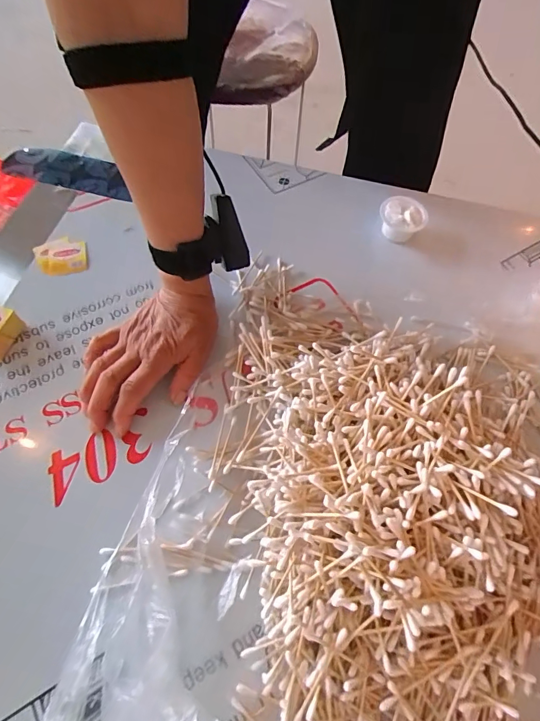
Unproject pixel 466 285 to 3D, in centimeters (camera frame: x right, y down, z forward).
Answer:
(22.9, -8.7, 47.8)

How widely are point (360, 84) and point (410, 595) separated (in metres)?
0.609

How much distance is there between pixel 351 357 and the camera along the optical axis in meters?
0.356

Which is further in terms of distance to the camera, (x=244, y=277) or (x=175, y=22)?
(x=244, y=277)

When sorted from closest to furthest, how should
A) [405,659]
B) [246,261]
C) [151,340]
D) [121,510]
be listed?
[405,659]
[151,340]
[246,261]
[121,510]

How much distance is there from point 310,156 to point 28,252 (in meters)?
1.000

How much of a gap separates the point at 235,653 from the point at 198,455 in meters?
0.145

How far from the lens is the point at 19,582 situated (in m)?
0.447

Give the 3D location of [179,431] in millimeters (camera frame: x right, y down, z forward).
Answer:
(-76, 60, 345)

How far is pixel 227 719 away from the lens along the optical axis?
0.277 m

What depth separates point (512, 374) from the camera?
1.331 feet

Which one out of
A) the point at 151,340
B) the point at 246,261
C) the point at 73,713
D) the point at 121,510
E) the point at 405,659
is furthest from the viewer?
the point at 121,510

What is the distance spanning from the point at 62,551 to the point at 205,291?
0.361 metres

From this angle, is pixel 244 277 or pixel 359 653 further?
pixel 244 277

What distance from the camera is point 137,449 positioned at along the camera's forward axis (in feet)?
1.183

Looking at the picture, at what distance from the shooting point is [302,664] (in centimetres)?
27.2

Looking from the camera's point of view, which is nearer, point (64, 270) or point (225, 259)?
point (225, 259)

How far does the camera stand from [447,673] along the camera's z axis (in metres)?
0.274

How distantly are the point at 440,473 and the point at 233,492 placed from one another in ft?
0.536

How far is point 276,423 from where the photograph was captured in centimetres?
35.9

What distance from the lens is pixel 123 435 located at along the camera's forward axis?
1.194 ft

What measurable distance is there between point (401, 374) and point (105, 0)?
320mm

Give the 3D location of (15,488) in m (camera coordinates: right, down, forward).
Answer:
(-0.263, 0.132, 0.423)
